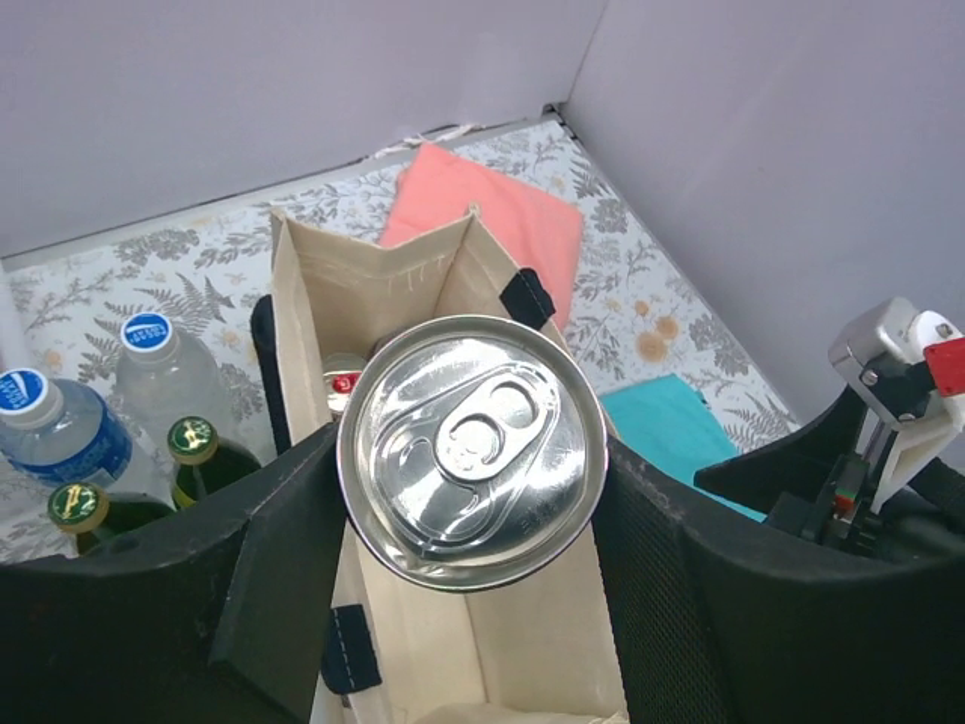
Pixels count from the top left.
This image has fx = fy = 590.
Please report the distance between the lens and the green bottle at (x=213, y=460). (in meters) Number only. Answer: 0.38
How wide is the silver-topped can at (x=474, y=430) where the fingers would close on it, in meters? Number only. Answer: 0.05
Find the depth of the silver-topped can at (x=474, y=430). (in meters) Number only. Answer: 0.12
